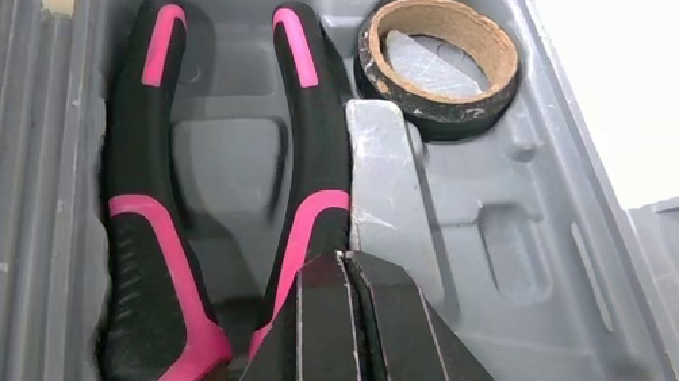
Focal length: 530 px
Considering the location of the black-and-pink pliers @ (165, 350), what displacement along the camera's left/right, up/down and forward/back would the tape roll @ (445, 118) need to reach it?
Left 6 cm, down 5 cm, back 3 cm.

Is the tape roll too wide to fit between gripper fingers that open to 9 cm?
No.

